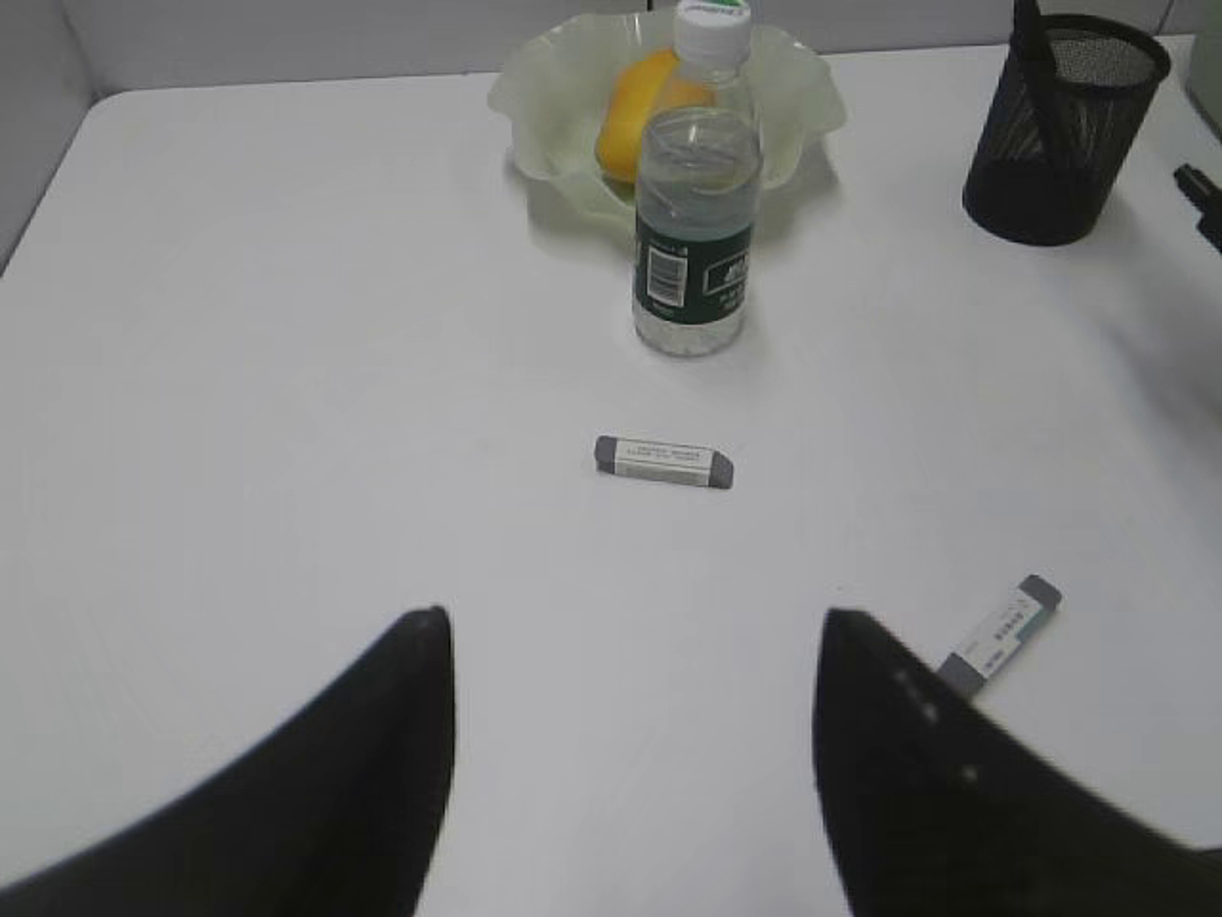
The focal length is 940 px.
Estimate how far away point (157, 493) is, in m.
0.43
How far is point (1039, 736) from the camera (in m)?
0.36
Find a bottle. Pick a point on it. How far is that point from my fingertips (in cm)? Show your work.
Where the fingertips would meet: at (632, 700), depth ≈ 12.0 cm
Bottle: at (697, 172), depth ≈ 41.3 cm
Forward = object depth - fingertip depth = 41.3 - 12.0 = 29.3 cm
Right of the fingertips ≈ 3.5 cm
Down from the fingertips ≈ -14.5 cm
Distance = sqrt(forward^2 + right^2 + down^2) = sqrt(29.3^2 + 3.5^2 + (-14.5)^2) = 32.9 cm
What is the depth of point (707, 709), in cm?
36.4
